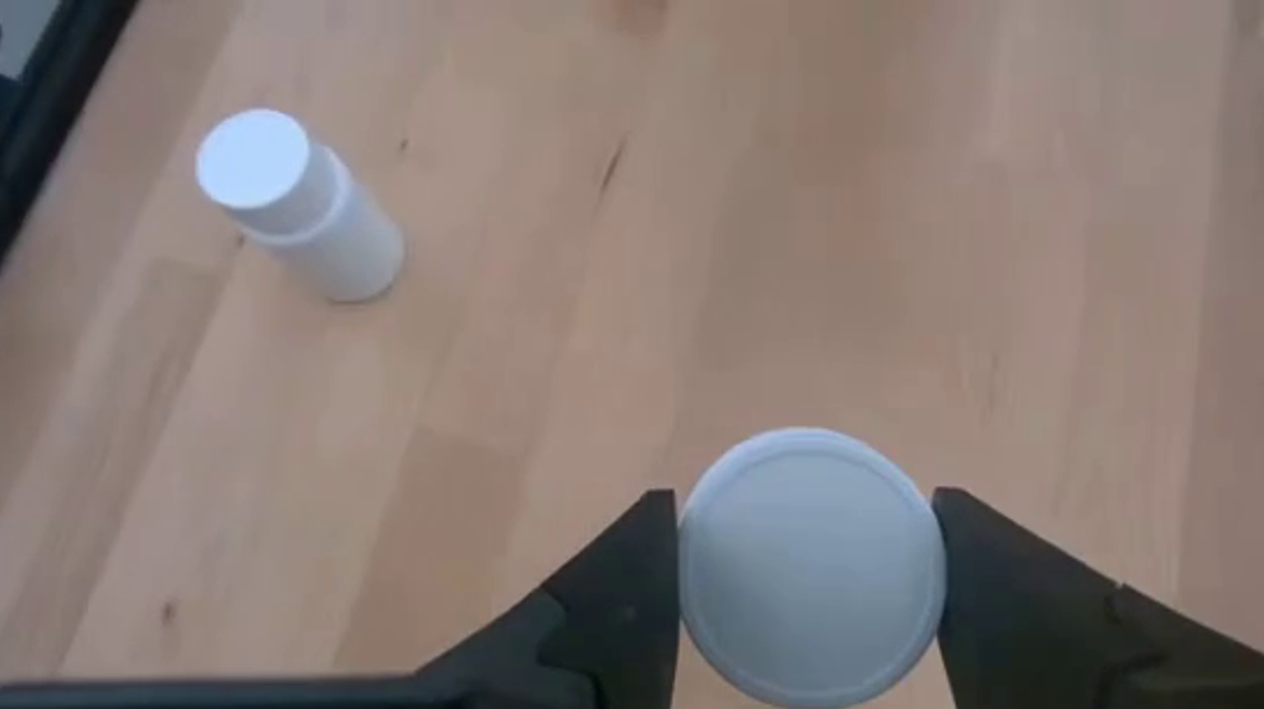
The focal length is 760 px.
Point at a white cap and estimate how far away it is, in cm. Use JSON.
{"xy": [810, 531], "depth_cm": 10.2}
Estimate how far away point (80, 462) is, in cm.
28.2
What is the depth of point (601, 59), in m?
0.32
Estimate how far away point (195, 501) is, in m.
0.28
